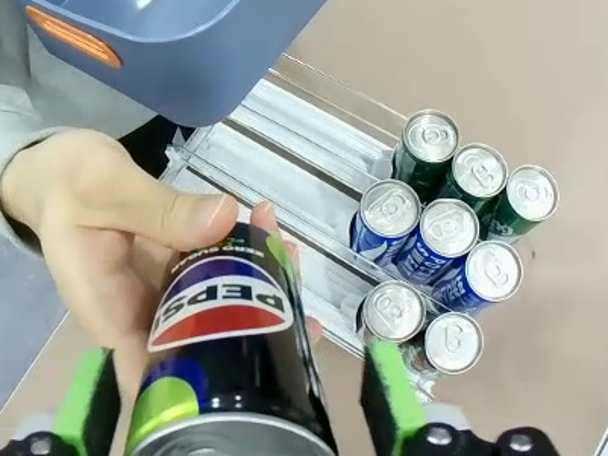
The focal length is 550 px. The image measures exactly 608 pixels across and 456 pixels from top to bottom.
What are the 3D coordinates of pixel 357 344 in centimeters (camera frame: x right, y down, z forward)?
(5.6, 12.1, 55.8)

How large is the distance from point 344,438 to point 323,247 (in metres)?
0.205

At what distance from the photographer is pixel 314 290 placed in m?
0.574

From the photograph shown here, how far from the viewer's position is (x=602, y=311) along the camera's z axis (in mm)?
571

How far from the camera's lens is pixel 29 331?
56.17 inches

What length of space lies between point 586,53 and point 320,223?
1.469 feet

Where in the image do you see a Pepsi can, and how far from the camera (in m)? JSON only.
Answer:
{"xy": [226, 391], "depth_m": 0.113}

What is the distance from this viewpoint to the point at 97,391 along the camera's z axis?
0.396 ft

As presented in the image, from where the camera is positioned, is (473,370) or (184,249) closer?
(184,249)

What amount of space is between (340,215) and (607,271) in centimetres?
33.1

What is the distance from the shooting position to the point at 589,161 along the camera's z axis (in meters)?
0.620

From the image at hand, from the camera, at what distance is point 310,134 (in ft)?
2.043

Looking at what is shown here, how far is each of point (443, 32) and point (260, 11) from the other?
1.462 ft

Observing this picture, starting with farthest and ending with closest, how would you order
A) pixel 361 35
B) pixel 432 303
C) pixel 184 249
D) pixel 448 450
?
1. pixel 361 35
2. pixel 432 303
3. pixel 184 249
4. pixel 448 450

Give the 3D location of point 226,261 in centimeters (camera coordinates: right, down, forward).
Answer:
(-2.6, 1.2, 18.5)

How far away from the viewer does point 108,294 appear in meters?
0.220

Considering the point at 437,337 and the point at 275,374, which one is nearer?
the point at 275,374

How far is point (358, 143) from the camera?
0.620 metres
